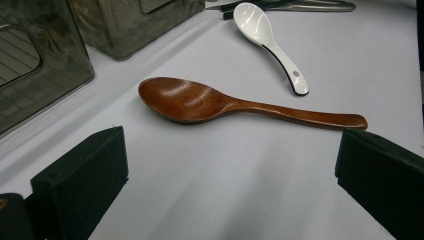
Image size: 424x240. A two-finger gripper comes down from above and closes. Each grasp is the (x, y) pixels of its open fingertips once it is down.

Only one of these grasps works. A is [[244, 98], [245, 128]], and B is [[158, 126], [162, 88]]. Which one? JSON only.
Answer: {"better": "A", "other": "off_balance"}

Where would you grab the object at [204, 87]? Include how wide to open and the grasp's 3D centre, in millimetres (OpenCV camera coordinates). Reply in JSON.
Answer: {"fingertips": [[252, 99], [255, 128]], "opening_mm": 31, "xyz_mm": [34, -6, 176]}

